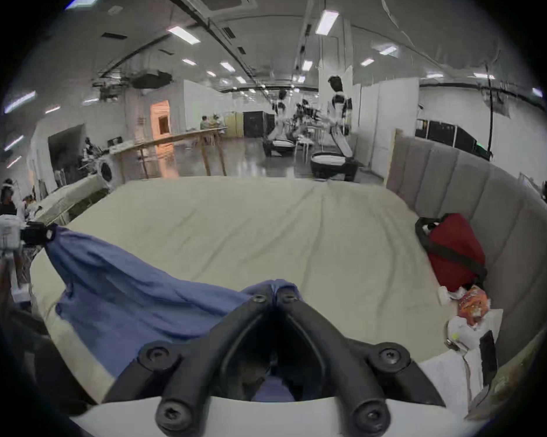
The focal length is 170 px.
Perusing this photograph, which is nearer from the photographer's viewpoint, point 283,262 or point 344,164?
point 283,262

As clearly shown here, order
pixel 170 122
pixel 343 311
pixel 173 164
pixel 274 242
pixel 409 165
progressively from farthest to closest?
pixel 170 122, pixel 173 164, pixel 409 165, pixel 274 242, pixel 343 311

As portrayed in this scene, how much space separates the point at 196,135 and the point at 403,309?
6.648ft

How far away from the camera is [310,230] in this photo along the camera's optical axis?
1.656 ft

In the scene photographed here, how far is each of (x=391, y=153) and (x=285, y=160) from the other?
270.9 cm

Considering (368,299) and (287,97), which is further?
(287,97)

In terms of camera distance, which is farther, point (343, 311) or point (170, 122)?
point (170, 122)

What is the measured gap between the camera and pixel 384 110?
198.0 cm

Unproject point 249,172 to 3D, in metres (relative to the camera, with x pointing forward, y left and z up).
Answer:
(2.702, 0.411, 0.776)

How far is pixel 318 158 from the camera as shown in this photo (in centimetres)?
220.7

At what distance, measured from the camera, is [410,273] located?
330 millimetres

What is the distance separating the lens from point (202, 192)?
77.1cm

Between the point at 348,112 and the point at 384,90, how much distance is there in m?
1.084

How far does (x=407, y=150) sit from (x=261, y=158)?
10.954ft

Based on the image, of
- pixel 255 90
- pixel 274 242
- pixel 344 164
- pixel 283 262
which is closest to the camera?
pixel 283 262

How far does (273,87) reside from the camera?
20.681ft

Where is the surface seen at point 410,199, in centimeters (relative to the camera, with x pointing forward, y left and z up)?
(61.0, -65.4, 9.0)

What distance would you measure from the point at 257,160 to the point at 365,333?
356.7 centimetres

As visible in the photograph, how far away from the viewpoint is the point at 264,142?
11.299ft

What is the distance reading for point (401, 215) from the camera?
570mm

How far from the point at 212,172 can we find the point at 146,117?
6.385 m

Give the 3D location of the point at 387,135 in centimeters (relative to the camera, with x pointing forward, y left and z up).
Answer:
(207.6, -187.1, 137.2)

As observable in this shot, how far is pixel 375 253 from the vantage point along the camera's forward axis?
0.404 m
